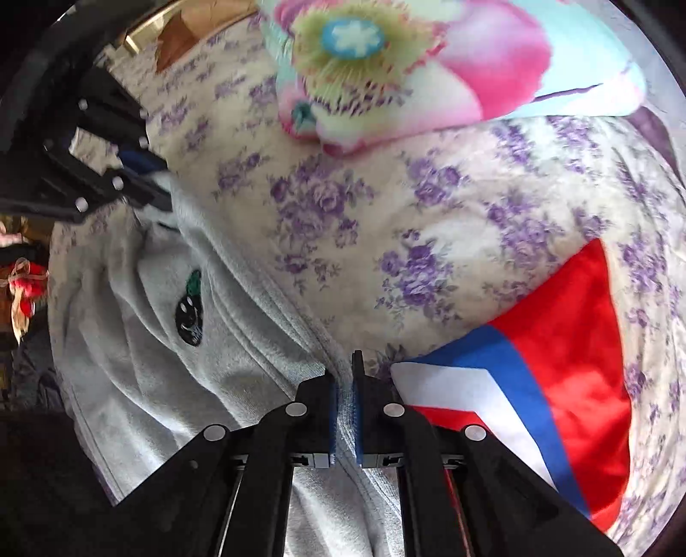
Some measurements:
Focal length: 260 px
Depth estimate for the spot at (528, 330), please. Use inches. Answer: Somewhere near 5.3 in.
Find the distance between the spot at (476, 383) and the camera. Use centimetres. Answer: The camera is 12.9 cm from the spot at (476, 383).
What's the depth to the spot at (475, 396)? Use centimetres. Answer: Somewhere near 12.7 cm.
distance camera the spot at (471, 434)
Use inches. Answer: The spot at (471, 434) sits about 2.5 in away.
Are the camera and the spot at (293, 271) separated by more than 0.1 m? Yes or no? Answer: Yes
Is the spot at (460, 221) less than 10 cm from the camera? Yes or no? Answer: No
